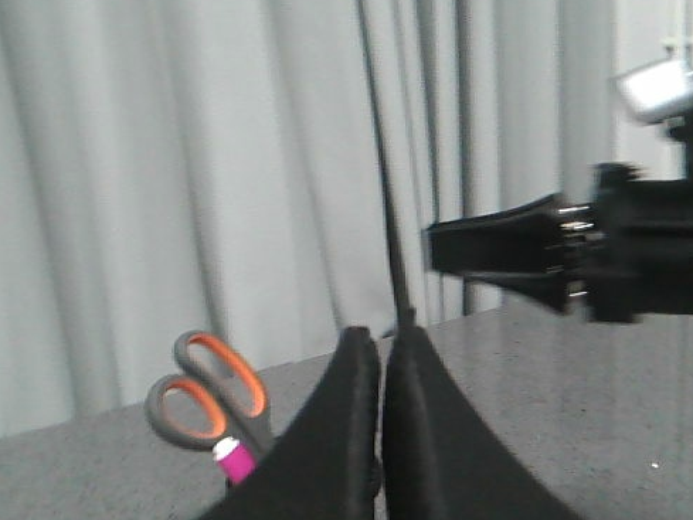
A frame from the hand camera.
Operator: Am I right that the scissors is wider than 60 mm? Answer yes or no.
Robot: yes
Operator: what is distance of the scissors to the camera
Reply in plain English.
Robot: The depth is 411 mm.
